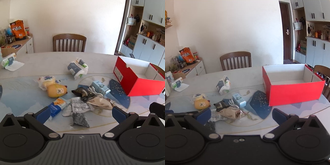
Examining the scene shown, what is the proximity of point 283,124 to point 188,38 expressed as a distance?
1.560 metres

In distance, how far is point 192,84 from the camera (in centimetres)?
64.8

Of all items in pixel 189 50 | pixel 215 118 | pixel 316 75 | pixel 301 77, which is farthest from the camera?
pixel 189 50

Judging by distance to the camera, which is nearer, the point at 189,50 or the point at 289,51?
the point at 189,50

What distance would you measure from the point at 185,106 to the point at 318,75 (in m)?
0.725

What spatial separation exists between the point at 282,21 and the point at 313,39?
1.255 metres

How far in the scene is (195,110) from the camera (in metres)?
0.405

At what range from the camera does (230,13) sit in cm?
104.5

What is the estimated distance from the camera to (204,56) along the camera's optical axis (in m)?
1.300

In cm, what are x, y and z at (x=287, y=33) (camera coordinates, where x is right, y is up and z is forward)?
(137.5, 166.1, 271.0)

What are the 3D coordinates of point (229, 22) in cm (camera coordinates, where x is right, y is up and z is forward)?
(-23.8, 85.0, 110.8)

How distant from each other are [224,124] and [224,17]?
1.320 meters

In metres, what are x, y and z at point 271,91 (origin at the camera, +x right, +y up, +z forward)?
(0.091, -0.034, 0.350)

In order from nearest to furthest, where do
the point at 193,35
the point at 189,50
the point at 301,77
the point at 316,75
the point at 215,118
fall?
the point at 215,118 < the point at 316,75 < the point at 301,77 < the point at 189,50 < the point at 193,35

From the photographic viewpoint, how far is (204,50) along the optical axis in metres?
1.256

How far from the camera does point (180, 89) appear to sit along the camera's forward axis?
0.594 metres

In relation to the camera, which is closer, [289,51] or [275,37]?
[275,37]

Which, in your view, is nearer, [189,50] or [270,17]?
[189,50]

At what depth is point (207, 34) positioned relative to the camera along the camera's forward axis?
115.2 cm

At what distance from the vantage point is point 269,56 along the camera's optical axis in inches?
56.37

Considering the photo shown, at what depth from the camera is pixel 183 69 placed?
3.220 feet

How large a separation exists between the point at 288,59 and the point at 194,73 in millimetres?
3148

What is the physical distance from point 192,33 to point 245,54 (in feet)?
2.871
